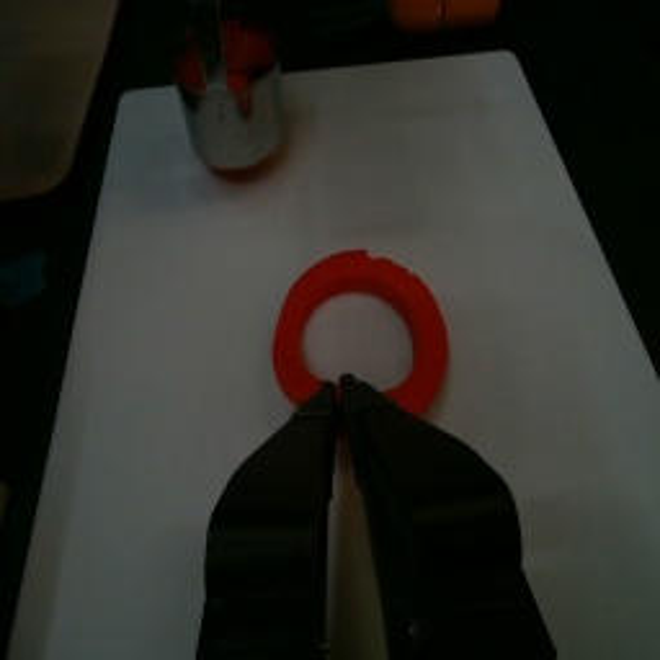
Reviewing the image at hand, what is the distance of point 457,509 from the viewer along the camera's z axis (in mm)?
72

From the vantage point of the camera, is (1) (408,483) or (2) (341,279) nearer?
(1) (408,483)

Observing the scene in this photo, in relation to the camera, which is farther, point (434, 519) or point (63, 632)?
point (63, 632)

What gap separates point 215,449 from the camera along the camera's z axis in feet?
0.500

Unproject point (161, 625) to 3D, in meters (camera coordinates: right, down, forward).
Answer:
(-0.055, 0.072, 0.129)

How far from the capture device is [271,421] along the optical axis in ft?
0.510

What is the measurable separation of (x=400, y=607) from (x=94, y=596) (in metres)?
0.104

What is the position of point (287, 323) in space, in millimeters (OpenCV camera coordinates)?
(-17, -2, 163)

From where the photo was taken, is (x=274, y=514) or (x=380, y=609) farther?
(x=380, y=609)

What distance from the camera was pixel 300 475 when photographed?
0.275ft

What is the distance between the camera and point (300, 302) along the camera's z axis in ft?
0.548

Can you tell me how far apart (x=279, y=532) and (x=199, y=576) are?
0.081 meters

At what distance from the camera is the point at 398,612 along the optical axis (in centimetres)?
9.8

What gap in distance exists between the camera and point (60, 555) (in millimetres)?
139

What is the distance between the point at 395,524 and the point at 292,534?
0.023 m

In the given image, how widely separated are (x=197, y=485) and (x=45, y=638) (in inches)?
2.25

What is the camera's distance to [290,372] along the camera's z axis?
0.503 feet
